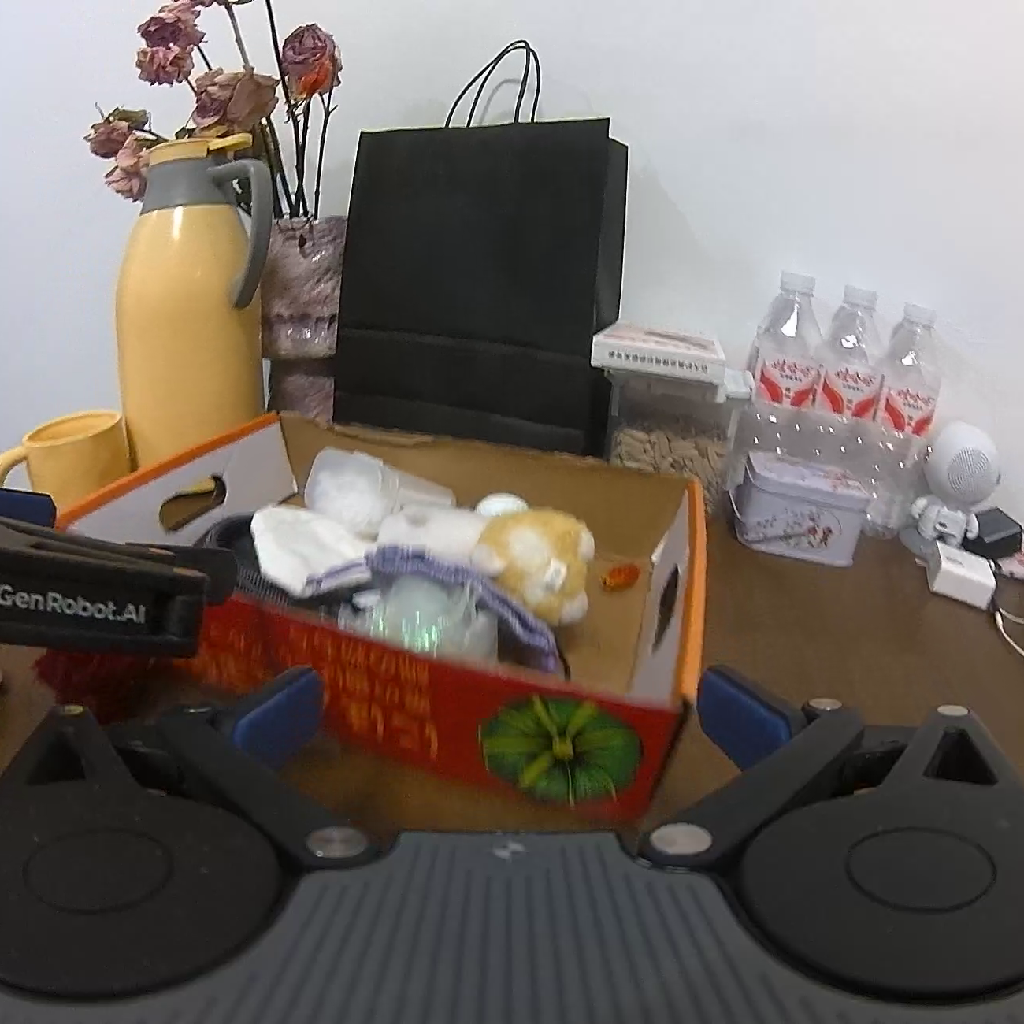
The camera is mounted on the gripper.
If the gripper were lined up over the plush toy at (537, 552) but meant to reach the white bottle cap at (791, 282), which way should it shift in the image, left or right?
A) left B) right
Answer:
B
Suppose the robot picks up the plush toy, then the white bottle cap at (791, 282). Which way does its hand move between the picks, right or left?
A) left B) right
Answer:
B
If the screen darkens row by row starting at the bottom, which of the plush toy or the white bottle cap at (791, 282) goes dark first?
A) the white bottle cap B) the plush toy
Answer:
B
